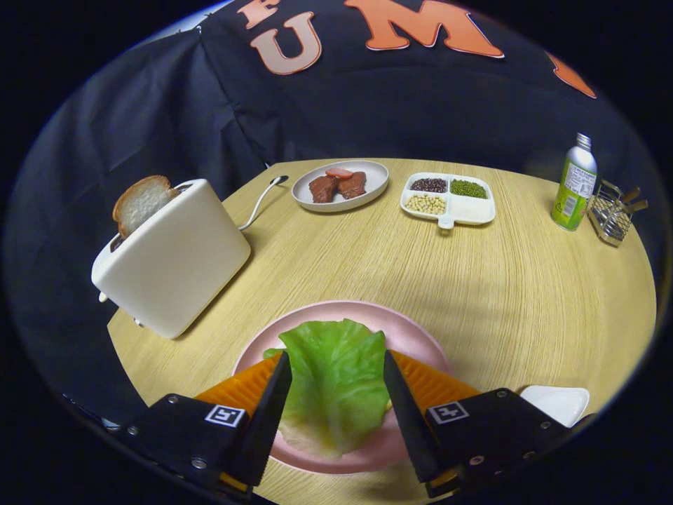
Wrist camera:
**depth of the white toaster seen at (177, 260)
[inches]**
9.6 inches

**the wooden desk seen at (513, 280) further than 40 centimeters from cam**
No

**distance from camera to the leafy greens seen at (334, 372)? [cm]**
16.7 centimeters

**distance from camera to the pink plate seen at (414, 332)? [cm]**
17.3 centimeters

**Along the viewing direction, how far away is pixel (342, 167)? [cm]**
52.6 centimeters

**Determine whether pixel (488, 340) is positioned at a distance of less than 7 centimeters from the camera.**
No

